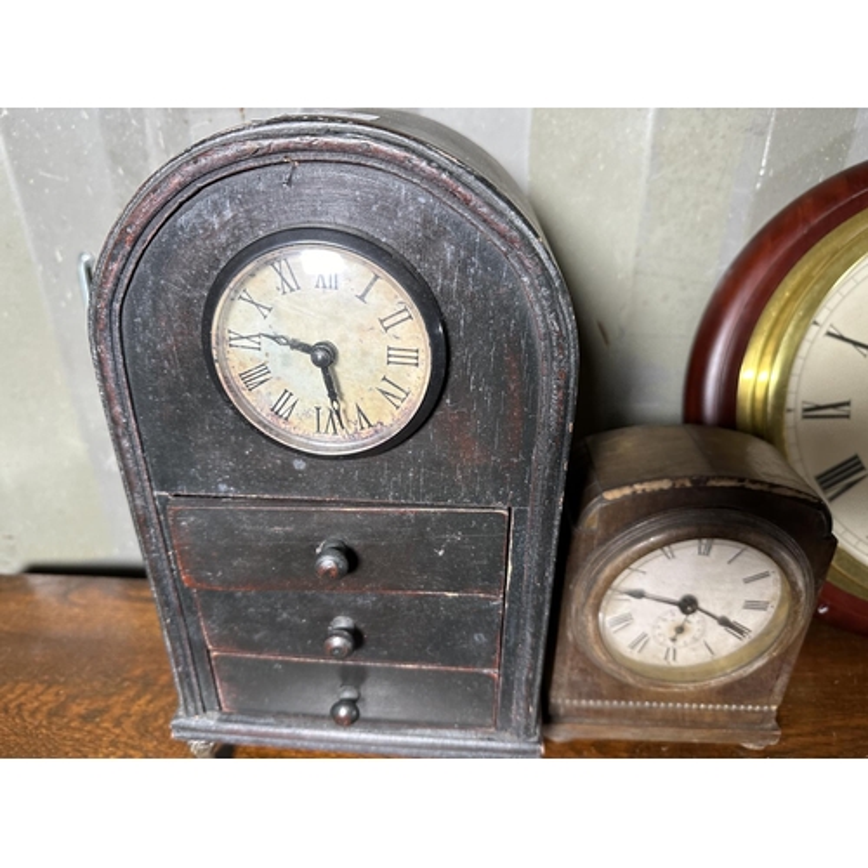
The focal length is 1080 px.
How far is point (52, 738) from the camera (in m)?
0.649
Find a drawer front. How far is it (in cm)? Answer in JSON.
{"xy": [365, 535], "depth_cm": 56.9}
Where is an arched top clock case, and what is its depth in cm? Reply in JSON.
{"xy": [330, 368], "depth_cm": 51.9}
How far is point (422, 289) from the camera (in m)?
0.499
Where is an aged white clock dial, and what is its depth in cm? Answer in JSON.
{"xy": [327, 342], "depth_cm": 51.3}
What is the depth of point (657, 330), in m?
0.683
